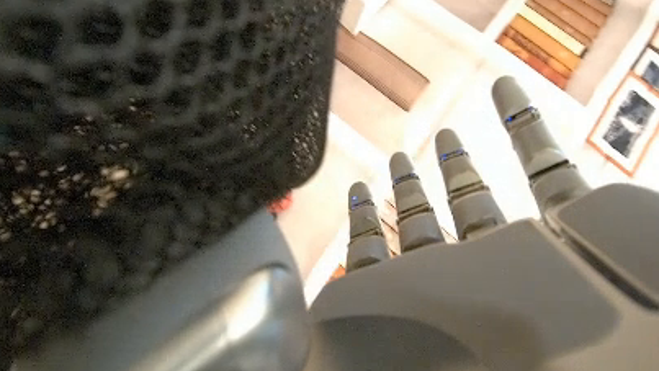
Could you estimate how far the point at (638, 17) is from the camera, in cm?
Somewhere near 47.1 centimetres.
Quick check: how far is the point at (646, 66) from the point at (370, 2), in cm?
The distance is about 38.3 centimetres.
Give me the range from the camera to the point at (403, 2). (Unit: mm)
The point at (403, 2) sits about 456 millimetres away.
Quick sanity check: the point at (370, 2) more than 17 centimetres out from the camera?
yep
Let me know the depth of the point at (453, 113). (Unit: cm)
The depth is 43.1 centimetres.
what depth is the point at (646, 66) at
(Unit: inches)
It's about 18.0 inches away.
